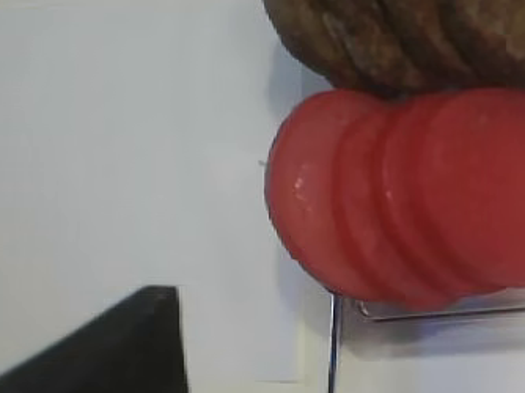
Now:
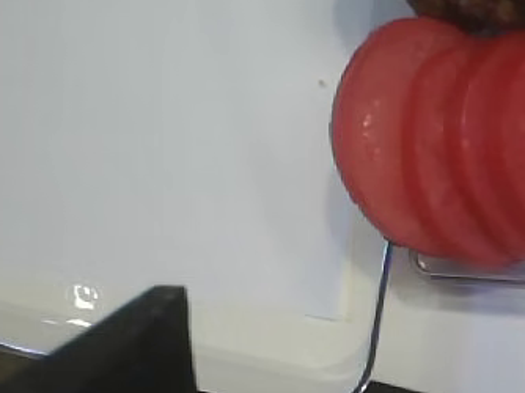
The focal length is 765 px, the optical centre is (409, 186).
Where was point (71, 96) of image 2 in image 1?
[27, 204]
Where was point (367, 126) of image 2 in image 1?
[298, 188]
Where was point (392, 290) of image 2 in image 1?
[344, 345]
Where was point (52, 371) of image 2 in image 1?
on the gripper
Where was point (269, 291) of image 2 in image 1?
[230, 363]
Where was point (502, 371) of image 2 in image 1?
out of view
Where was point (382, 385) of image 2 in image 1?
out of view
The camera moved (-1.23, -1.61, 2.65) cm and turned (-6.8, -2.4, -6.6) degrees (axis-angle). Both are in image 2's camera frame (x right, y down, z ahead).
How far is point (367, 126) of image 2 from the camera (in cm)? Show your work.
In image 1: (298, 188)
Lens distortion: small
With the camera's turn undone = (298, 188) rotated by (6.8, 2.4, 6.6) degrees = (336, 86)
Parallax in y = 86 − 126 = -40 px
Pixels from centre = 86 − 186 = -100 px
Depth = (focal length × move down − pixels from centre × move ahead) / parallax = (765 × (-1.61) − (-100) × 2.65) / (-40) = (-1231.65 − (-265)) / (-40) = -966.65 / (-40) = 24.2 cm
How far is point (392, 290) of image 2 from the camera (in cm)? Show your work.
In image 1: (344, 345)
Lens distortion: small
With the camera's turn undone = (344, 345) rotated by (6.8, 2.4, 6.6) degrees = (365, 246)
Parallax in y = 246 − 290 = -44 px
Pixels from centre = 246 − 186 = 60 px
Depth = (focal length × move down − pixels from centre × move ahead) / parallax = (765 × (-1.61) − 60 × 2.65) / (-44) = (-1231.65 − 159) / (-44) = -1390.65 / (-44) = 31.6 cm
